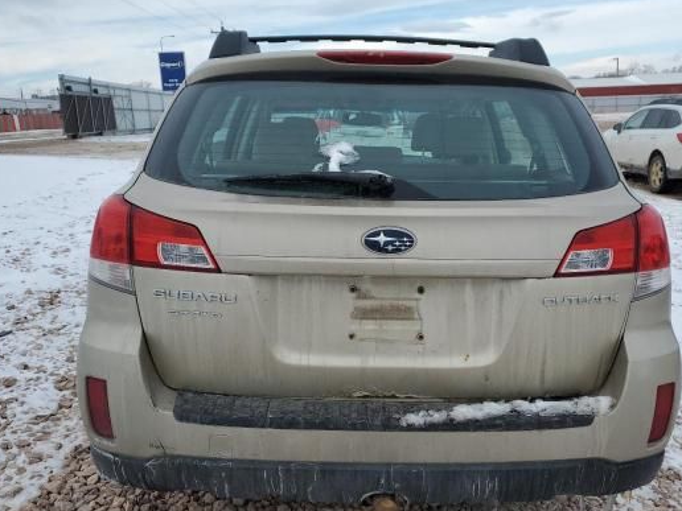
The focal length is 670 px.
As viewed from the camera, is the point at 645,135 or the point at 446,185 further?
the point at 645,135

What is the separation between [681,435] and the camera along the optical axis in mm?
3427

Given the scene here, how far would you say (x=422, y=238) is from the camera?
1983 millimetres

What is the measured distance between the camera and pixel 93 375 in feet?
6.96

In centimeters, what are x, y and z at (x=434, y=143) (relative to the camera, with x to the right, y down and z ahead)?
(32, -39, 233)

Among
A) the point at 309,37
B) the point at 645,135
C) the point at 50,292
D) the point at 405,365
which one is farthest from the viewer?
the point at 645,135

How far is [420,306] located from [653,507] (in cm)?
166

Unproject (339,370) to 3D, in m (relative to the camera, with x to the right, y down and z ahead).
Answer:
(-0.01, 0.35, 2.04)

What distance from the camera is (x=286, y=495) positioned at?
6.79ft

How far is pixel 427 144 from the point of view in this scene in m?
2.32

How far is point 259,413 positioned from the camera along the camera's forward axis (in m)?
2.01

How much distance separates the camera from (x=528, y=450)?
2.03m

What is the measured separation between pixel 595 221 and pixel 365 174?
73cm

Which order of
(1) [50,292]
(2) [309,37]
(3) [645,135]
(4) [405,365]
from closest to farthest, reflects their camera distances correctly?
(4) [405,365] → (2) [309,37] → (1) [50,292] → (3) [645,135]

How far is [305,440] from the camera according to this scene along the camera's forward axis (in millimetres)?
2013

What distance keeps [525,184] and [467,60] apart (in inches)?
18.9

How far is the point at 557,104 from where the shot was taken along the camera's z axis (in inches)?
94.8

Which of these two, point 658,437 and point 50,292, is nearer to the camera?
point 658,437

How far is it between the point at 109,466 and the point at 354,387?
0.85 m

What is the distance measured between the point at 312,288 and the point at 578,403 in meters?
0.90

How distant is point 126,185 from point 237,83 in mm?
525

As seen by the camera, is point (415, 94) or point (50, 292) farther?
point (50, 292)

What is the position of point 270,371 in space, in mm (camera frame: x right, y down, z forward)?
(-217, 357, 2047)
